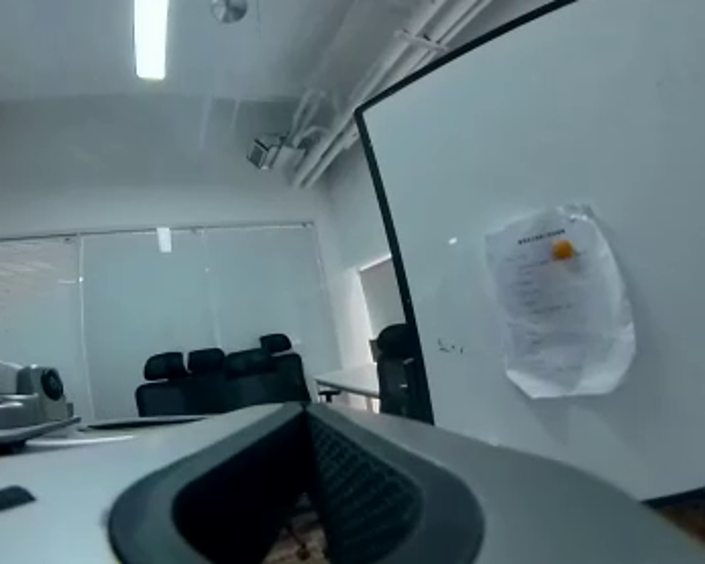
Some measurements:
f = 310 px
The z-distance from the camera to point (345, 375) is 8.8 feet.
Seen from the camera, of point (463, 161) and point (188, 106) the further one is point (188, 106).
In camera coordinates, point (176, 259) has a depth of 8.2 feet.
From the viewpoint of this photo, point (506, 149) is 1.6 feet away.
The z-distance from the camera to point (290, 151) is 9.6 feet.
